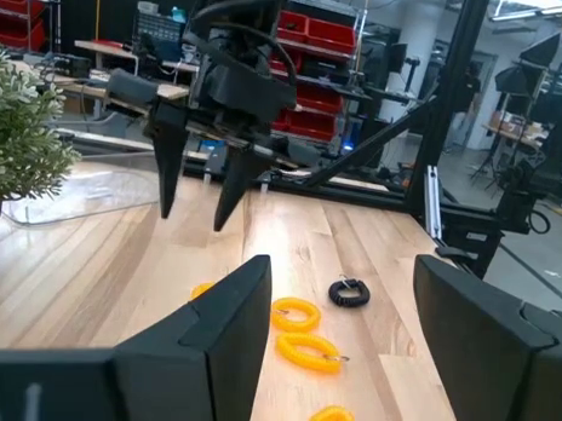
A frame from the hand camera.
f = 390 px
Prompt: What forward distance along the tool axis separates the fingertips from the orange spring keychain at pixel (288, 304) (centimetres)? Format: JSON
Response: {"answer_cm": 26.4}

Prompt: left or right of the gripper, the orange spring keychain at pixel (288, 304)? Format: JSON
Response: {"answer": "left"}

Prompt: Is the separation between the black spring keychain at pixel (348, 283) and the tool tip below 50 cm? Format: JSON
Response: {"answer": true}

